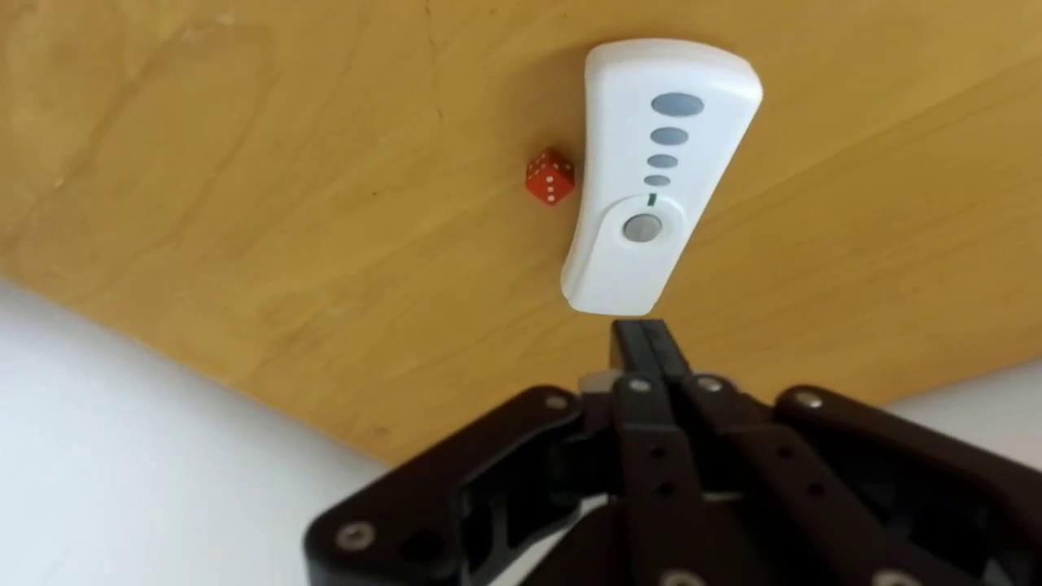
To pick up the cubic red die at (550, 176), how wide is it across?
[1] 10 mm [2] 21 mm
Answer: [2] 21 mm
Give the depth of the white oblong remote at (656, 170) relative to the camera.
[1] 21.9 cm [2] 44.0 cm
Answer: [1] 21.9 cm
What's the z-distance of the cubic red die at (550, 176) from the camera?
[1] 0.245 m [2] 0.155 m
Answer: [1] 0.245 m
